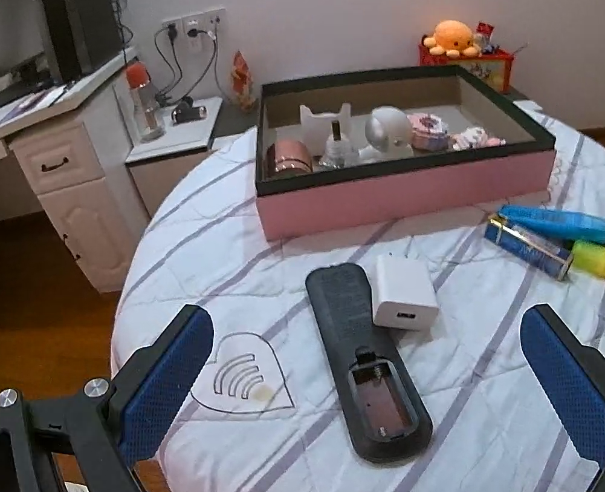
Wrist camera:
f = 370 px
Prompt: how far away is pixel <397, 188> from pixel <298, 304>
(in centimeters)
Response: 12.5

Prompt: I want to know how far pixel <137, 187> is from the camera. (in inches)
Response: 46.6

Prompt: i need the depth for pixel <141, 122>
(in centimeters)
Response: 113.0

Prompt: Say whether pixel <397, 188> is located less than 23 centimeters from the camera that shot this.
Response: No

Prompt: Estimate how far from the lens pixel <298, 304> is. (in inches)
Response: 10.5

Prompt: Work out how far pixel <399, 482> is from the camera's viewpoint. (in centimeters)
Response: 16.5

